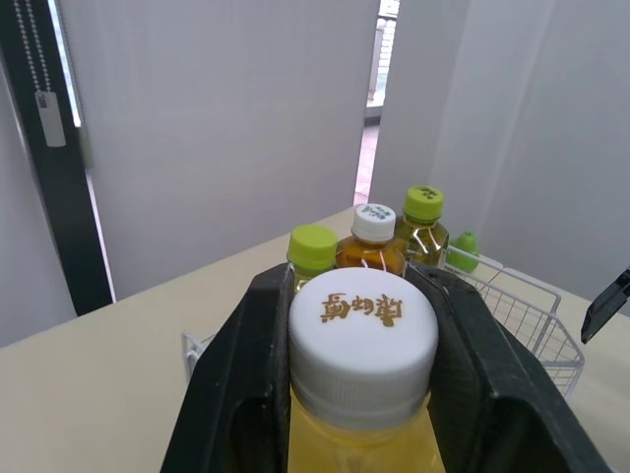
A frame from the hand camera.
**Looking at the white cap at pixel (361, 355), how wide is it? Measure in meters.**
Roughly 0.027 m.

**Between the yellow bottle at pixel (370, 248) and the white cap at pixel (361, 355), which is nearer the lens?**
The white cap is closer.

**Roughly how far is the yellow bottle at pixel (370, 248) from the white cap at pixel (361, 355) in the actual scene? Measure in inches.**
8.5 in or so.

